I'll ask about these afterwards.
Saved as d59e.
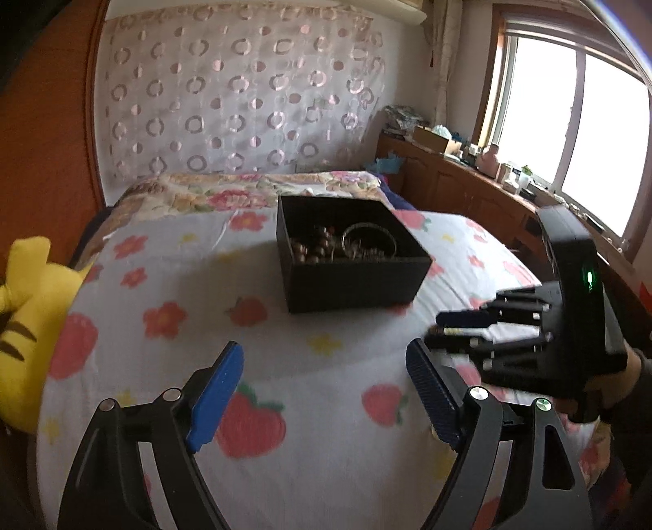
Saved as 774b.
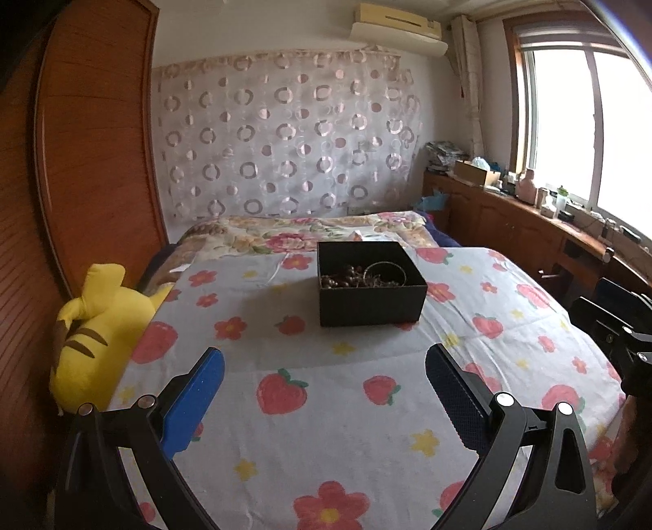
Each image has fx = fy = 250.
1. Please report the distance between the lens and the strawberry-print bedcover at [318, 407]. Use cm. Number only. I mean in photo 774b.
20.6
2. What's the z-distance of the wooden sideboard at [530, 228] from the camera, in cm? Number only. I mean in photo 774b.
107.2
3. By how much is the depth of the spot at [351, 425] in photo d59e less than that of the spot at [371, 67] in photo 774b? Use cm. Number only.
139.3
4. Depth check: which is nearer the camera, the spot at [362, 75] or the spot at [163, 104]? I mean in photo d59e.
spot at [163, 104]
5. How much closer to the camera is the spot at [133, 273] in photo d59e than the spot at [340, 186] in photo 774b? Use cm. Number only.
186.4
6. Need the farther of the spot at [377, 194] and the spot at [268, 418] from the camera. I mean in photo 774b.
spot at [377, 194]
